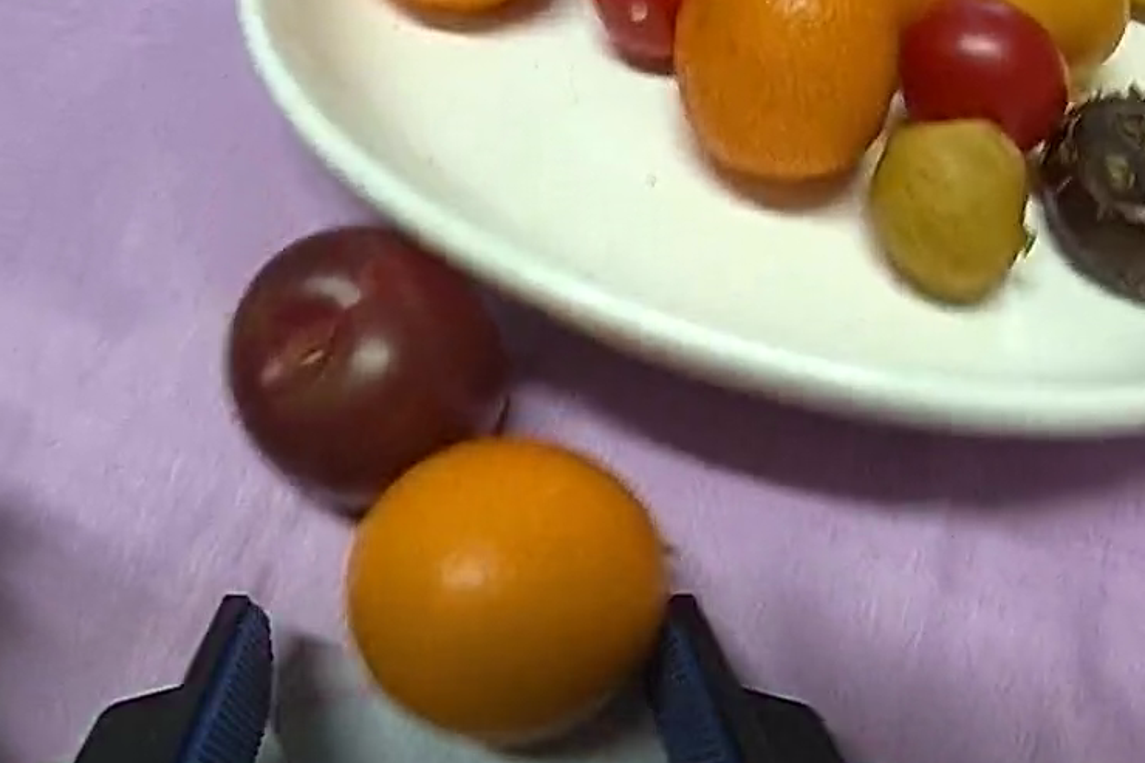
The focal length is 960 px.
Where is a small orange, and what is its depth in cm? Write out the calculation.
Pixel: (503, 576)
Edge pixels: (394, 698), (615, 477)
Size in pixels = sqrt((615 - 394)^2 + (698 - 477)^2) = 313 px
Actual size: about 3.6 cm
Depth = focal length * actual size / size in pixels = 960 * 3.6 / 313 = 11.0 cm
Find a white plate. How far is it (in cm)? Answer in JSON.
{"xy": [520, 149], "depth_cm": 17.1}
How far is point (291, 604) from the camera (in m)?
0.14
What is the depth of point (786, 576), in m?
0.13
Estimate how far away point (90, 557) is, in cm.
14.3
